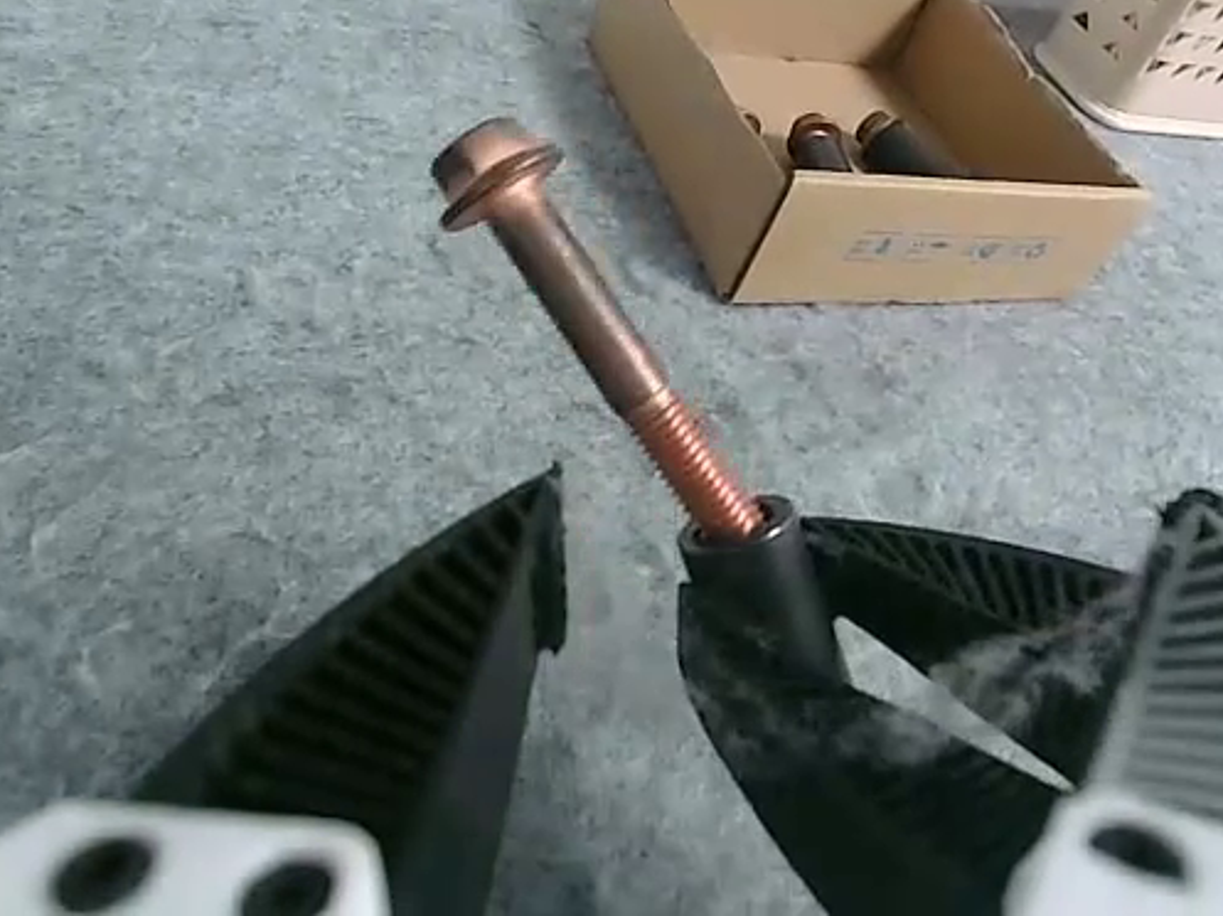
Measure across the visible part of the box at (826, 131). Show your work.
Actual size ≈ 18.3 cm
Endpoints: (618, 102), (1127, 175)
Size in pixels = √((1127 - 618)² + (175 - 102)²) = 514 px
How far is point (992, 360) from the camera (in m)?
0.372
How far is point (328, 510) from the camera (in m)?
0.252
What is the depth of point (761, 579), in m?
0.153
